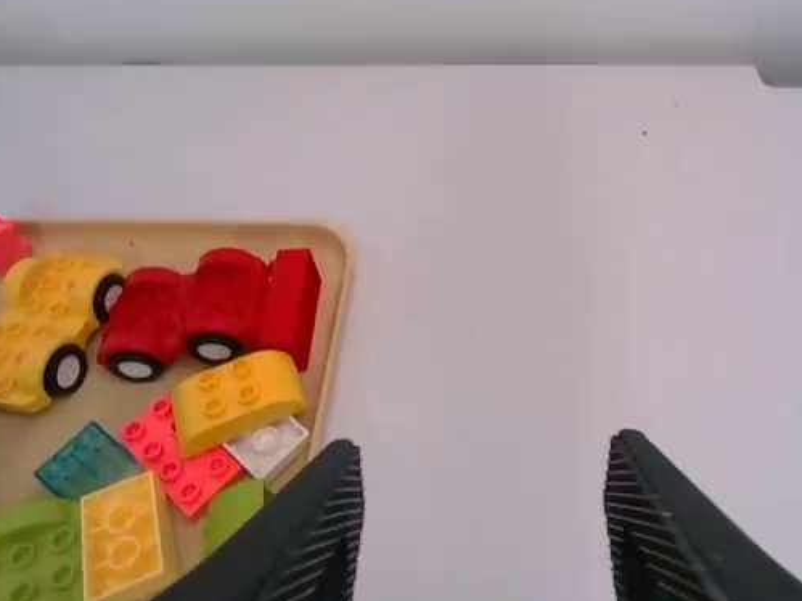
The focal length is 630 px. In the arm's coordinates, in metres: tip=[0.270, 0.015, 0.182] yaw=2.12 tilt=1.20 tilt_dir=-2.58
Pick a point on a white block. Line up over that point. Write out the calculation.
White block: at (269, 447)
Going straight down, the gripper lands: below the image
Error right in the image ≈ -0.111 m
Error up in the image ≈ 0.098 m
Image right, in the arm's axes = (cos(yaw), sin(yaw)) = (cos(2.12), sin(2.12)) = (-0.522, 0.853)
Image up, in the arm's axes = (-sin(yaw), cos(yaw)) = (-0.853, -0.522)
Move = error right · image right + error up · image up = -0.111 · (-0.522, 0.853) + 0.098 · (-0.853, -0.522) = (-0.026, -0.146) m
New position = tip + move = (0.270, 0.015) + (-0.026, -0.146) = (0.244, -0.131) m
Length of the move = √((-0.026)² + (-0.146)²) = 0.148 m
Lined up before the move (within 0.02 m)? 0.148 ≥ 0.02, so no
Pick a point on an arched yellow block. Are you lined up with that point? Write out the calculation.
Arched yellow block: at (240, 402)
Going straight down, the gripper lands: below the image
Error right in the image ≈ -0.122 m
Error up in the image ≈ 0.110 m
Image right, in the arm's axes = (cos(yaw), sin(yaw)) = (cos(2.12), sin(2.12)) = (-0.522, 0.853)
Image up, in the arm's axes = (-sin(yaw), cos(yaw)) = (-0.853, -0.522)
Move = error right · image right + error up · image up = -0.122 · (-0.522, 0.853) + 0.110 · (-0.853, -0.522) = (-0.030, -0.161) m
New position = tip + move = (0.270, 0.015) + (-0.030, -0.161) = (0.240, -0.146) m
Length of the move = √((-0.030)² + (-0.161)²) = 0.164 m
Lined up (within 0.02 m)? 0.164 ≥ 0.02, so no
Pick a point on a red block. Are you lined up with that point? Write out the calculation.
Red block: at (290, 306)
Going straight down, the gripper lands: below the image
Error right in the image ≈ -0.110 m
Error up in the image ≈ 0.169 m
Image right, in the arm's axes = (cos(yaw), sin(yaw)) = (cos(2.12), sin(2.12)) = (-0.522, 0.853)
Image up, in the arm's axes = (-sin(yaw), cos(yaw)) = (-0.853, -0.522)
Move = error right · image right + error up · image up = -0.110 · (-0.522, 0.853) + 0.169 · (-0.853, -0.522) = (-0.087, -0.182) m
New position = tip + move = (0.270, 0.015) + (-0.087, -0.182) = (0.183, -0.167) m
Length of the move = √((-0.087)² + (-0.182)²) = 0.202 m
Lined up (within 0.02 m)? 0.202 ≥ 0.02, so no
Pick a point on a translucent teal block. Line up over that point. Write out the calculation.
Translucent teal block: at (89, 461)
Going straight down, the gripper lands: below the image
Error right in the image ≈ -0.190 m
Error up in the image ≈ 0.085 m
Image right, in the arm's axes = (cos(yaw), sin(yaw)) = (cos(2.12), sin(2.12)) = (-0.522, 0.853)
Image up, in the arm's axes = (-sin(yaw), cos(yaw)) = (-0.853, -0.522)
Move = error right · image right + error up · image up = -0.190 · (-0.522, 0.853) + 0.085 · (-0.853, -0.522) = (0.027, -0.206) m
New position = tip + move = (0.270, 0.015) + (0.027, -0.206) = (0.297, -0.191) m
Length of the move = √(0.027² + (-0.206)²) = 0.208 m
Lined up before the move (within 0.02 m)? 0.208 ≥ 0.02, so no
